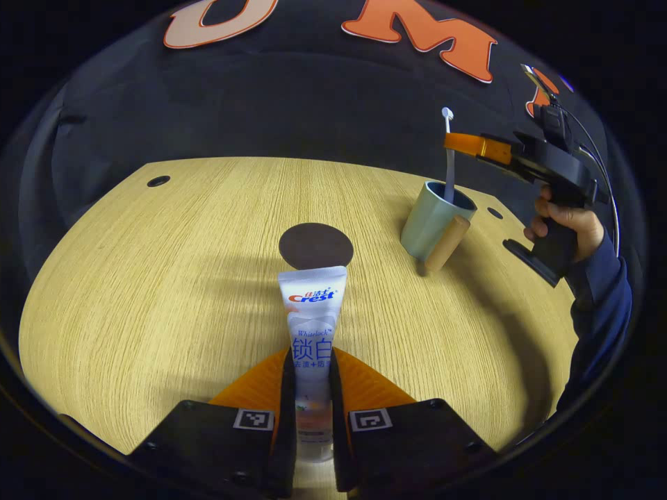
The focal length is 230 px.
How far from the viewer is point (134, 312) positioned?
0.587ft

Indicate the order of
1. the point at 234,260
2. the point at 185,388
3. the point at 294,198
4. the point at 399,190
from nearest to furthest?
1. the point at 185,388
2. the point at 234,260
3. the point at 294,198
4. the point at 399,190

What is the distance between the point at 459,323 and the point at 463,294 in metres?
0.066

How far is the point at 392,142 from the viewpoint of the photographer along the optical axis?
0.651 metres

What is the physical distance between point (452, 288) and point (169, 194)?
0.582m

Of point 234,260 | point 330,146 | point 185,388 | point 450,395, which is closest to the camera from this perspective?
point 185,388

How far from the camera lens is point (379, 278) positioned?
0.982 feet

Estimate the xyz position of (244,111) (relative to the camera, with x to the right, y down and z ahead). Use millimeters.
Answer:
(-255, -480, 498)

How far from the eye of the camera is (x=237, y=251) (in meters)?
0.282

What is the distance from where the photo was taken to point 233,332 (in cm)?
19.7

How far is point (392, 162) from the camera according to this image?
719 mm

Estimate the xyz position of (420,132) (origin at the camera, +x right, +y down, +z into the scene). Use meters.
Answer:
(0.310, -0.452, 0.613)

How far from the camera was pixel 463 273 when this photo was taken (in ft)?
1.104

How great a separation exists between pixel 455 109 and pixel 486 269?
60.6 cm

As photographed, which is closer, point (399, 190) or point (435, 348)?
point (435, 348)

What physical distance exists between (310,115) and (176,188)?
0.451m

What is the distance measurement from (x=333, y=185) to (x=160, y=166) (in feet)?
1.844

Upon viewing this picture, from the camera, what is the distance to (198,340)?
0.179 m

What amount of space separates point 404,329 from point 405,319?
1.7 centimetres

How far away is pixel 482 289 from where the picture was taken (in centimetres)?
31.6

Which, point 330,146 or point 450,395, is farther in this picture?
point 330,146

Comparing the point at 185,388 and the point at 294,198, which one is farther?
the point at 294,198

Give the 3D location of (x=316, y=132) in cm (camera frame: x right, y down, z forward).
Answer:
(-4.5, -42.3, 60.8)
